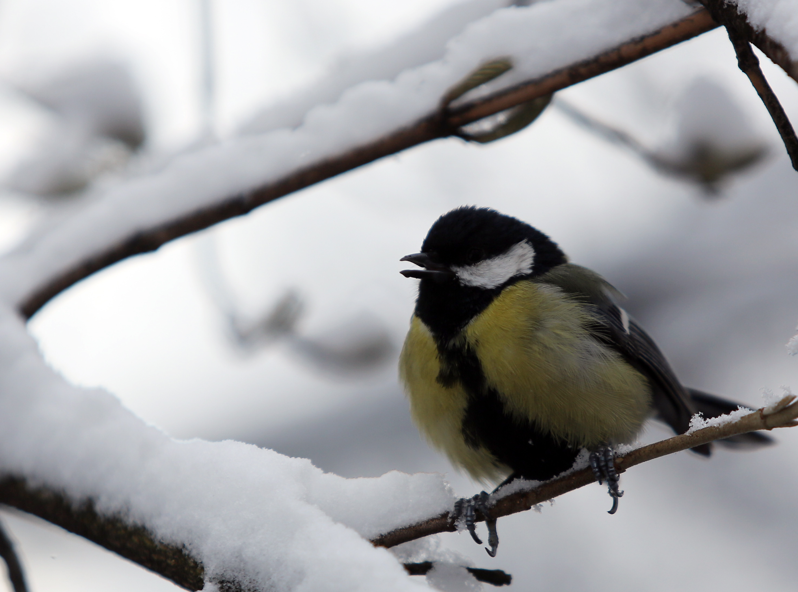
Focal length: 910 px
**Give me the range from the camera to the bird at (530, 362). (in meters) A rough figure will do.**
0.21 meters

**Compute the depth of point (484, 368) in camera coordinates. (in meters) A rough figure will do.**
0.22 meters

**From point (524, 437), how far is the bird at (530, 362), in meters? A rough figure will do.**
0.02 meters

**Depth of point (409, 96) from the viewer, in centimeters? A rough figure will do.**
18 centimeters

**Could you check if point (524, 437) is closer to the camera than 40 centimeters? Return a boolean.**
True

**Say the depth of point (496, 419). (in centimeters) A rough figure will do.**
22 centimeters

